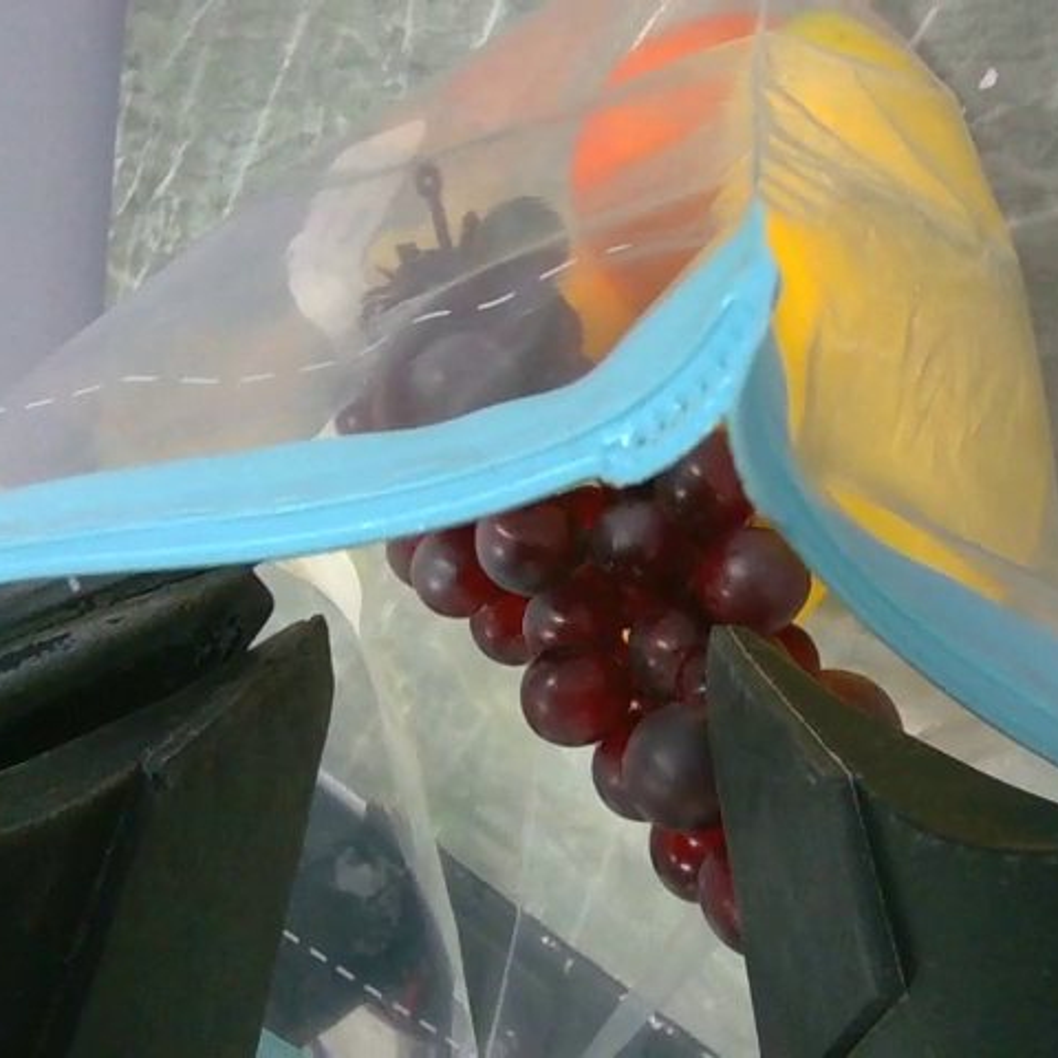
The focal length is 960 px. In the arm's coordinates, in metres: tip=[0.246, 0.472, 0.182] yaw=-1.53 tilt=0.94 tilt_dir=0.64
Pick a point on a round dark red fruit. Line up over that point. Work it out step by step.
Round dark red fruit: at (666, 754)
Where the gripper would land: (650, 603)
Offset right in the image ~ 0.017 m
Offset up in the image ~ -0.019 m
Image right, in the arm's axes = (cos(yaw), sin(yaw)) = (cos(-1.53), sin(-1.53)) = (0.041, -0.999)
Image up, in the arm's axes = (-sin(yaw), cos(yaw)) = (0.999, 0.041)
Move = offset right * image right + offset up * image up = 0.017 * (0.041, -0.999) + (-0.019) * (0.999, 0.041) = (-0.018, -0.018) m
Target = tip + move = (0.246, 0.472) + (-0.018, -0.018) = (0.228, 0.454) m
Distance to move = sqrt((-0.018)**2 + (-0.018)**2) = 0.025 m
Lined up before the move (within 0.02 m)? 0.025 >= 0.02, so no
